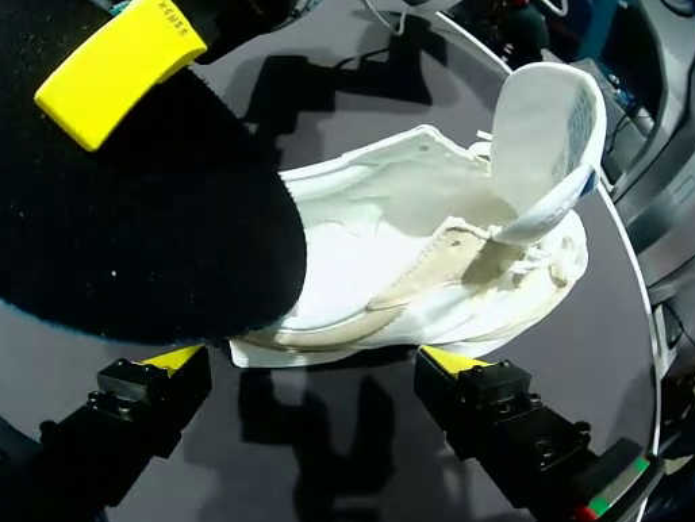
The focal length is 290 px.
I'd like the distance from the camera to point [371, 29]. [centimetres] 41.4
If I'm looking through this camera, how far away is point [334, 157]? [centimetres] 25.2
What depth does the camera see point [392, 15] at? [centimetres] 47.4
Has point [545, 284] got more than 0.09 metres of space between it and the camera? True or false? true
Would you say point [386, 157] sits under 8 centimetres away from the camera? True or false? false
